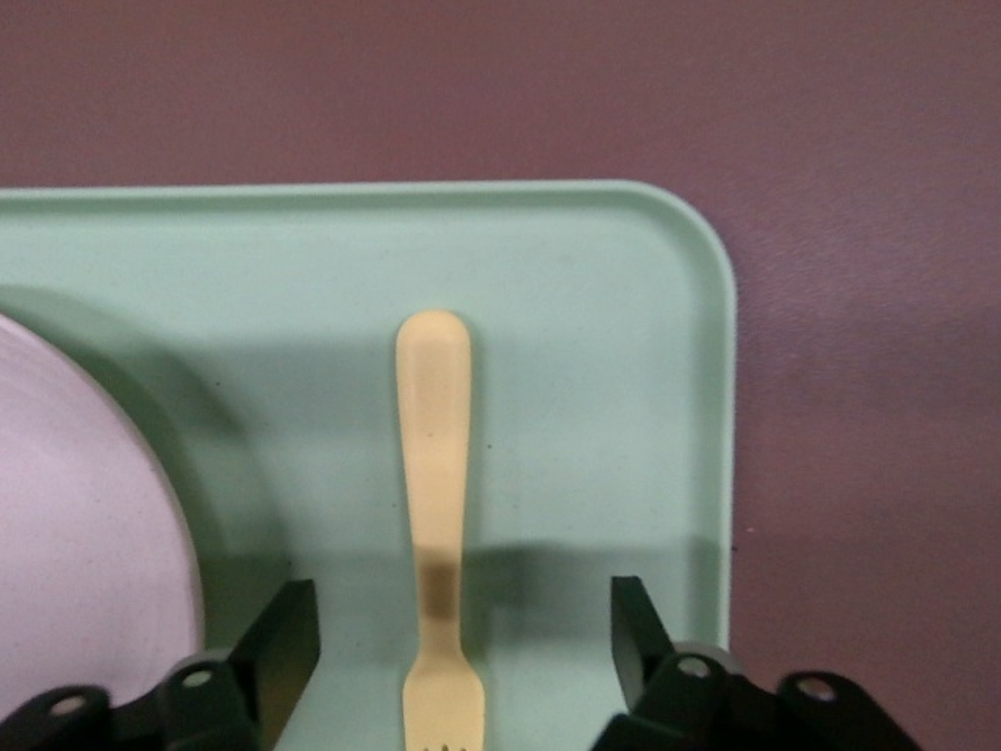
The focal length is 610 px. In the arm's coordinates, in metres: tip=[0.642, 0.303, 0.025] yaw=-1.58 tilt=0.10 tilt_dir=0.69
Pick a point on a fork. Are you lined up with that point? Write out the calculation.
Fork: at (443, 689)
Where the gripper would land: (472, 569)
Gap right in the picture ≈ -0.009 m
Gap up in the picture ≈ -0.035 m
Picture right, in the arm's axes = (cos(yaw), sin(yaw)) = (cos(-1.58), sin(-1.58)) = (-0.009, -1.000)
Picture up, in the arm's axes = (-sin(yaw), cos(yaw)) = (1.000, -0.009)
Move = gap right × picture right + gap up × picture up = -0.009 × (-0.009, -1.000) + (-0.035) × (1.000, -0.009) = (-0.035, 0.009) m
New position = tip + move = (0.642, 0.303) + (-0.035, 0.009) = (0.607, 0.312) m
Length of the move = √((-0.035)² + 0.009²) = 0.036 m
Lined up (within 0.02 m)? 0.036 ≥ 0.02, so no
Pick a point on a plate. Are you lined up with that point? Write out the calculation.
Plate: at (99, 582)
Where the gripper would land: (472, 569)
Gap right in the picture ≈ -0.117 m
Gap up in the picture ≈ -0.004 m
Picture right, in the arm's axes = (cos(yaw), sin(yaw)) = (cos(-1.58), sin(-1.58)) = (-0.009, -1.000)
Picture up, in the arm's axes = (-sin(yaw), cos(yaw)) = (1.000, -0.009)
Move = gap right × picture right + gap up × picture up = -0.117 × (-0.009, -1.000) + (-0.004) × (1.000, -0.009) = (-0.003, 0.117) m
New position = tip + move = (0.642, 0.303) + (-0.003, 0.117) = (0.639, 0.420) m
Length of the move = √((-0.003)² + 0.117²) = 0.117 m
Lined up (within 0.02 m)? 0.117 ≥ 0.02, so no
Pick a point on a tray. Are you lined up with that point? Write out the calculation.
Tray: at (235, 313)
Where the gripper would land: (472, 569)
Gap right in the picture ≈ -0.071 m
Gap up in the picture ≈ 0.079 m
Picture right, in the arm's axes = (cos(yaw), sin(yaw)) = (cos(-1.58), sin(-1.58)) = (-0.009, -1.000)
Picture up, in the arm's axes = (-sin(yaw), cos(yaw)) = (1.000, -0.009)
Move = gap right × picture right + gap up × picture up = -0.071 × (-0.009, -1.000) + 0.079 × (1.000, -0.009) = (0.080, 0.070) m
New position = tip + move = (0.642, 0.303) + (0.080, 0.070) = (0.722, 0.373) m
Length of the move = √(0.080² + 0.070²) = 0.106 m
Lined up (within 0.02 m)? 0.106 ≥ 0.02, so no
